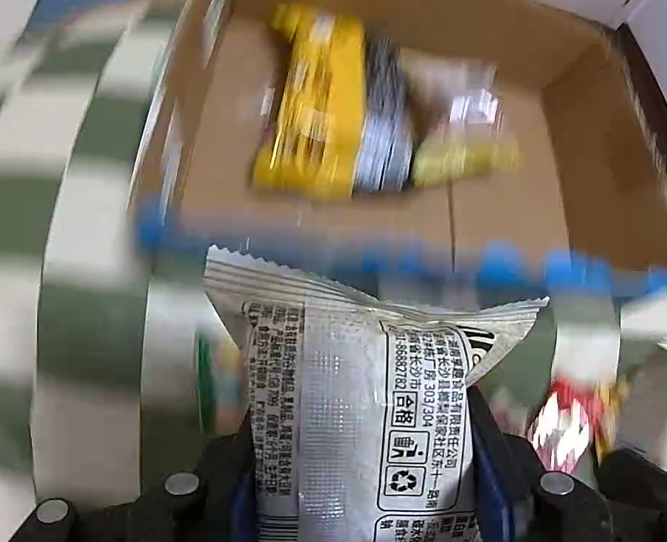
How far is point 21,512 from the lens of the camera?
0.680 ft

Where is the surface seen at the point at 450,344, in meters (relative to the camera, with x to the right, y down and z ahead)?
(0.026, 0.016, 0.097)

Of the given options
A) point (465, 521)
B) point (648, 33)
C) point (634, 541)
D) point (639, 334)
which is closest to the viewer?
point (634, 541)

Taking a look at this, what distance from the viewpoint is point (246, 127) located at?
0.285 m

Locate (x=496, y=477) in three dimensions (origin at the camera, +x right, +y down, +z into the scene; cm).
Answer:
(3.1, 4.0, 7.7)

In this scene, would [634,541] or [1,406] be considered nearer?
[634,541]

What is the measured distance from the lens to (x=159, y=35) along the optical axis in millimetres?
290

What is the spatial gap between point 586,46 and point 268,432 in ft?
1.257

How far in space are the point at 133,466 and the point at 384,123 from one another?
0.866 feet

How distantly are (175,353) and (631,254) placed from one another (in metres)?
0.309

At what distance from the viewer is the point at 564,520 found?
0.060m

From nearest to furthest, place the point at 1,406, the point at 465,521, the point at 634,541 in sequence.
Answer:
the point at 634,541, the point at 465,521, the point at 1,406

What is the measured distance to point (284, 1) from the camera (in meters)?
0.299

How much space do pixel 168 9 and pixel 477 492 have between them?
374 millimetres

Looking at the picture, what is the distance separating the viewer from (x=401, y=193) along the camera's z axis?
0.975ft

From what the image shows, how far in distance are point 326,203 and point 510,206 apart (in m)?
0.143

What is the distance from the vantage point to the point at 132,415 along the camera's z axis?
0.236m

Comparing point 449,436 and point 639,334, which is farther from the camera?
point 639,334

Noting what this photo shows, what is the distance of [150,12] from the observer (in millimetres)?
297

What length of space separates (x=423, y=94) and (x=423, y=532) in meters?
0.284

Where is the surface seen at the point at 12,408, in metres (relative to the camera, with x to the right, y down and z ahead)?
(-0.199, 0.079, 0.217)

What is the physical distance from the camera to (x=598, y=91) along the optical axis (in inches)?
11.76

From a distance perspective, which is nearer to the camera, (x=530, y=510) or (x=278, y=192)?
(x=530, y=510)
